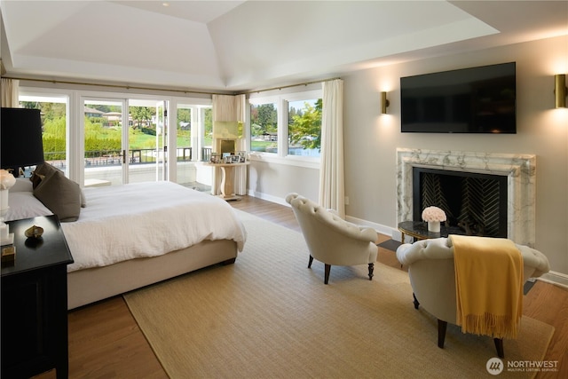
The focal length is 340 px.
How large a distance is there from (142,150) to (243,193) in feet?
7.91

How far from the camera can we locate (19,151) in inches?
71.1

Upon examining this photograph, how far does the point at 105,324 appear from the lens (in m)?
2.69

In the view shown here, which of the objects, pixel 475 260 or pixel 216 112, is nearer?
pixel 475 260

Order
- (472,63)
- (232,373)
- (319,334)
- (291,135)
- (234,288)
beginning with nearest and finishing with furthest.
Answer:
(232,373)
(319,334)
(234,288)
(472,63)
(291,135)

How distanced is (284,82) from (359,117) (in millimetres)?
1909

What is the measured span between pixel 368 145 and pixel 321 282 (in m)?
2.54

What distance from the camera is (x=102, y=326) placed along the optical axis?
2664mm

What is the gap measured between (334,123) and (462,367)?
157 inches

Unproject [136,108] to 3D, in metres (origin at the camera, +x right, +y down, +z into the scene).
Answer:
(-2.93, -1.60, 6.81)

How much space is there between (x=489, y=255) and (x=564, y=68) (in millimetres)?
2343

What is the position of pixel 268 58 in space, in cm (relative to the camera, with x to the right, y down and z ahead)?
(-26, -223, 582)

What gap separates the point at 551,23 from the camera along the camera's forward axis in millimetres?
2900

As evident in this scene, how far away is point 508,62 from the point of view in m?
3.56

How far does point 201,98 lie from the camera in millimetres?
7539

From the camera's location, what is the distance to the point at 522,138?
3557 mm

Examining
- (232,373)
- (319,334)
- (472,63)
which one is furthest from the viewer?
(472,63)

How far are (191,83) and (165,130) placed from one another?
114cm

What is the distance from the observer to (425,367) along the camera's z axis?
218 centimetres

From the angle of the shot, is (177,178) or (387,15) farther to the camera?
(177,178)

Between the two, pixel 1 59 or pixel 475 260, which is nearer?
pixel 475 260

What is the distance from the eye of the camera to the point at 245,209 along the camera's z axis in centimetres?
670

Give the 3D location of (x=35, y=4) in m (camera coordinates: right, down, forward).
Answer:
(-2.94, -2.19, 4.07)
